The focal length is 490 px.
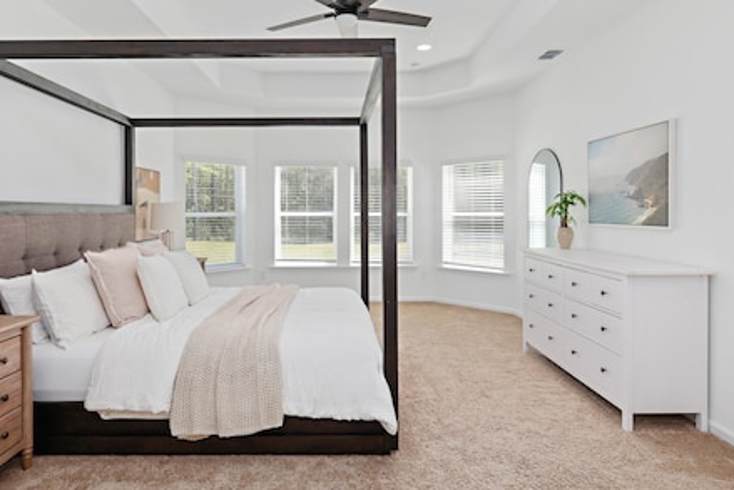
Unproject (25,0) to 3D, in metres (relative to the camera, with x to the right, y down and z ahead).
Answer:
(-2.09, -1.50, 2.82)

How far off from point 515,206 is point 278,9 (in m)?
3.53

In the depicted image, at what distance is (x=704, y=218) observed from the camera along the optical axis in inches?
115

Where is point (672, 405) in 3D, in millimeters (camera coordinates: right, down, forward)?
(1730, 903, 2902)

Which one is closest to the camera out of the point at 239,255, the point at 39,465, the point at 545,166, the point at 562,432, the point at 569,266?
the point at 39,465

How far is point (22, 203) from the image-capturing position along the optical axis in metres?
2.84

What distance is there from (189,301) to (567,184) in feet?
11.6

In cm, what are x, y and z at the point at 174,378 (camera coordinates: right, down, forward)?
(-95, 65, 239)

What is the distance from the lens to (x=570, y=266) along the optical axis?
3517 mm

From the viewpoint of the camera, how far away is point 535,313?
13.7 ft

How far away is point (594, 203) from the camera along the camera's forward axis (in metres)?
4.16

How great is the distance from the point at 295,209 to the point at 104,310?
3.79 m

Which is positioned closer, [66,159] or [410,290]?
[66,159]

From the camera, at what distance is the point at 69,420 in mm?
2425

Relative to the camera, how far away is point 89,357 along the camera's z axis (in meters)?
2.41

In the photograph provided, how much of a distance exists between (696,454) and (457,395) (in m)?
1.30

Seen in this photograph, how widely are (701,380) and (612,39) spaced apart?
8.34 ft

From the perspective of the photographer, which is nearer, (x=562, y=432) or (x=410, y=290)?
(x=562, y=432)

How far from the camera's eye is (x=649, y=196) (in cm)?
340

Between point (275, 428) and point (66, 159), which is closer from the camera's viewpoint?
point (275, 428)

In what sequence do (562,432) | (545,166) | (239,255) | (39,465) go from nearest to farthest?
(39,465)
(562,432)
(545,166)
(239,255)

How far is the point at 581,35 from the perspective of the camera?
4018mm

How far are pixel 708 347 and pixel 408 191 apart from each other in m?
4.16
